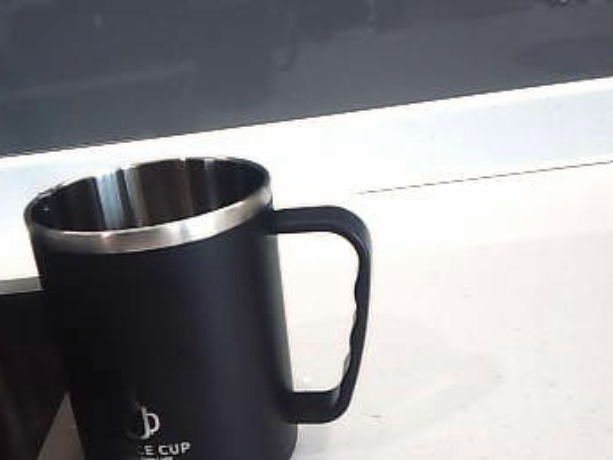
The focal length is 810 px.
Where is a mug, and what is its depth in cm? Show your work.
Pixel: (170, 337)
Edges: (65, 366), (369, 290)
Apparent span = √((369 - 65)² + (366 - 290)²) = 313 px
Actual span ≈ 10.6 cm
Distance from the camera = focal length · actual span / apparent span = 810 · 10.6 / 313 = 27.4 cm
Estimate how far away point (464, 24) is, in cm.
57.0
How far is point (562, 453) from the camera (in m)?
0.29
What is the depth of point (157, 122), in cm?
60.4
